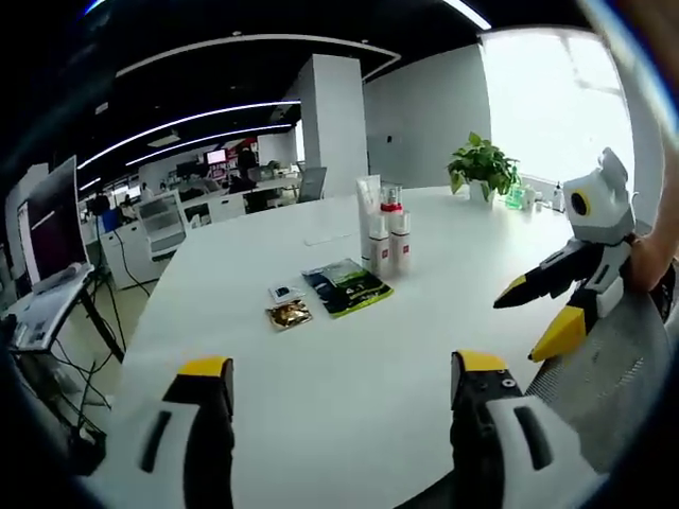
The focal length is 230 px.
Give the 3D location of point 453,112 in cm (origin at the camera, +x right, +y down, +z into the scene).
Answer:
(136.5, -175.0, 210.8)

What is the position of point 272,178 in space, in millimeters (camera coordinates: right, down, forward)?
(-1211, -1300, 3546)

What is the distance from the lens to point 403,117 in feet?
9.26

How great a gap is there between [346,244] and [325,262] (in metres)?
0.11

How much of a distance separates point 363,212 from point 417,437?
0.34m

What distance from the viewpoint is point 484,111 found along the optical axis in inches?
69.42

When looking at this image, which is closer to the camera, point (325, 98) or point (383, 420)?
point (383, 420)

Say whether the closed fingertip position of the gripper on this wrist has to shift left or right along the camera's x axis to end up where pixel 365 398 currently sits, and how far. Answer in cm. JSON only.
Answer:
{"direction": "right", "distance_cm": 2.6}

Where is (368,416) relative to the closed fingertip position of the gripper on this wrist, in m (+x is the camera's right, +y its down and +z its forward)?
(0.028, 0.108, 0.052)

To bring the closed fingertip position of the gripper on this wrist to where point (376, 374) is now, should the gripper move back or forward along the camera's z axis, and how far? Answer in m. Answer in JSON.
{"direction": "forward", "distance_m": 0.100}

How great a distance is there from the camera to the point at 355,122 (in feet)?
8.77

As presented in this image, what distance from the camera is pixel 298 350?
266mm

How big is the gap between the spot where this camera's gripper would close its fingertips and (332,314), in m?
0.21

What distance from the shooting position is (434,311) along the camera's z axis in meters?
0.31

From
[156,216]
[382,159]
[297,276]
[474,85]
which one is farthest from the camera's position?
[382,159]

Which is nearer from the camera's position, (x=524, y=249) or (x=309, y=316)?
(x=309, y=316)

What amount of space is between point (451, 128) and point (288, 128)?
4.21 metres

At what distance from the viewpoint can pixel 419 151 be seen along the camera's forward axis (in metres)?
2.79

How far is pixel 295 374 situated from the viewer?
230mm

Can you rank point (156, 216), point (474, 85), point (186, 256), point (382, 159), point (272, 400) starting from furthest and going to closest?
point (382, 159) > point (474, 85) > point (156, 216) > point (186, 256) > point (272, 400)

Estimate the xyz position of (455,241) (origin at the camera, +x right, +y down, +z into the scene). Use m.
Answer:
(0.305, -0.037, 0.553)

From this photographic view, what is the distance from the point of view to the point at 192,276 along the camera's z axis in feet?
1.54

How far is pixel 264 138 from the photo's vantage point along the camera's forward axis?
15.771 feet

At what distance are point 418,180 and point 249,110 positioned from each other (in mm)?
4330

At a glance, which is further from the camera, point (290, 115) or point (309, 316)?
point (290, 115)

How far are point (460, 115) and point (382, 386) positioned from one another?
2.93 m

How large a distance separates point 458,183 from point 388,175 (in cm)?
261.2
